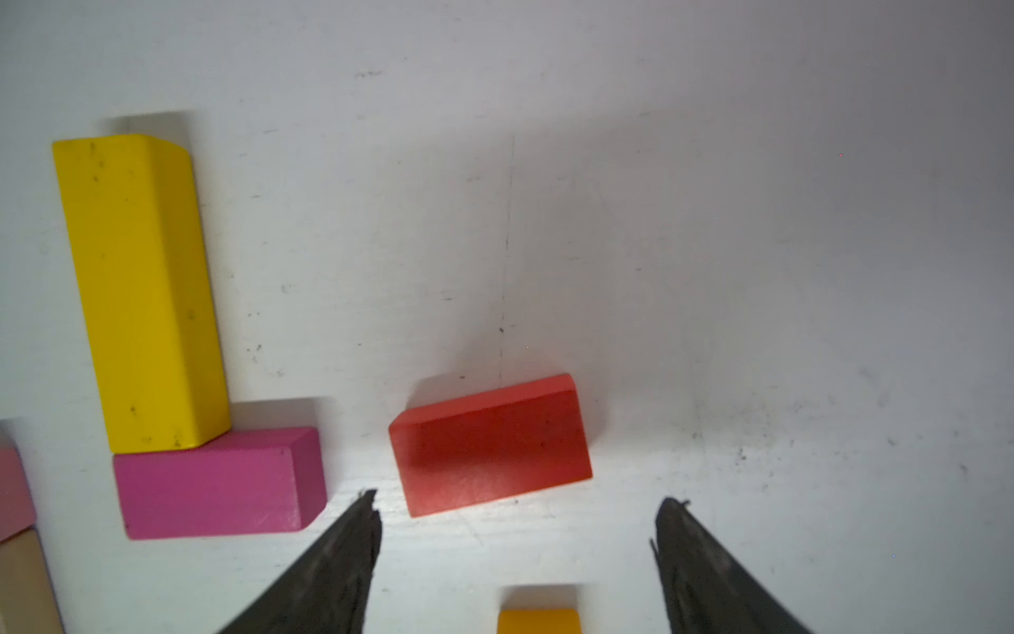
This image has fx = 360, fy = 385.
Q: What's your best estimate of how long the red block seen at column 491, row 445 is?
(A) 2.9 centimeters (B) 5.9 centimeters
A: B
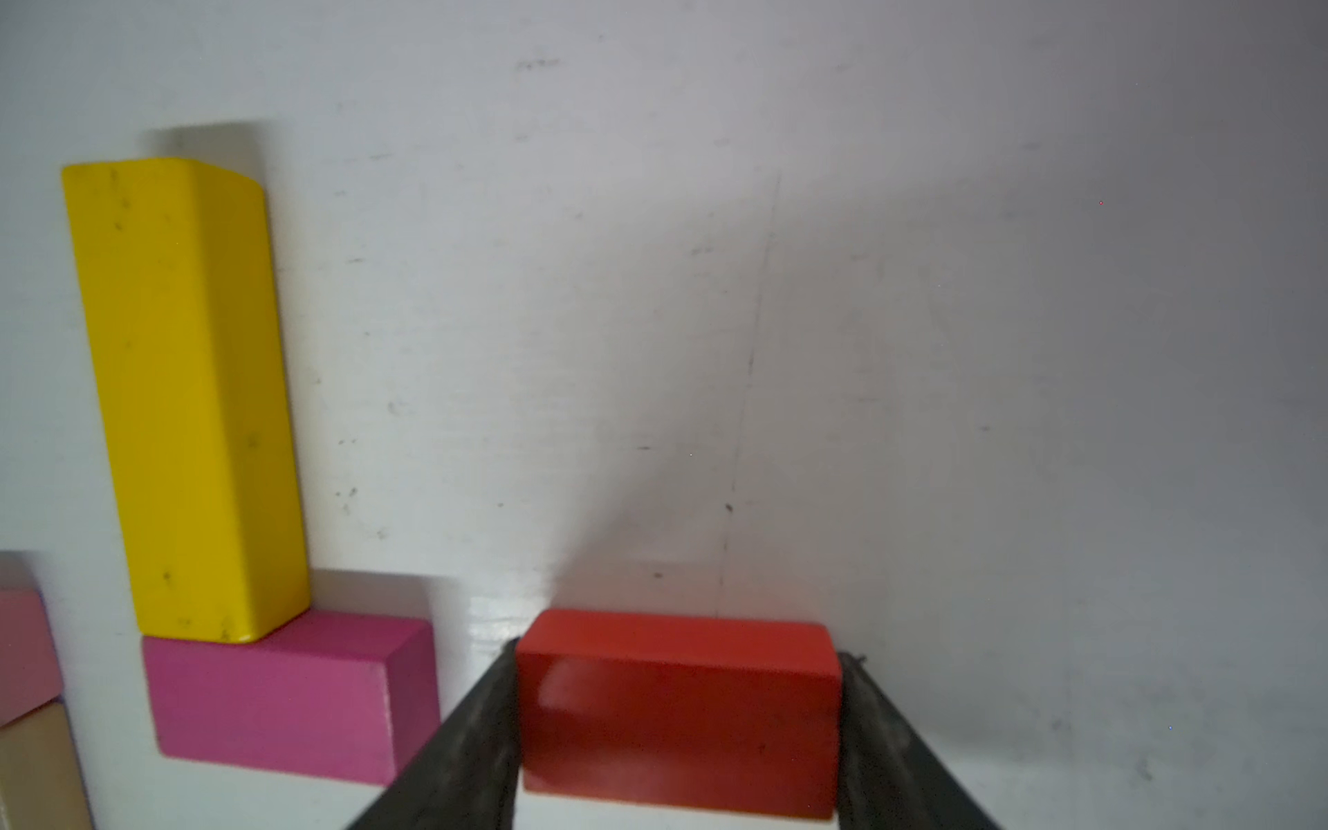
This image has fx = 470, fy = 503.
Q: What's your best estimate of how long the magenta block seen at column 311, row 701 is?
(A) 3.2 centimeters (B) 6.4 centimeters
A: B
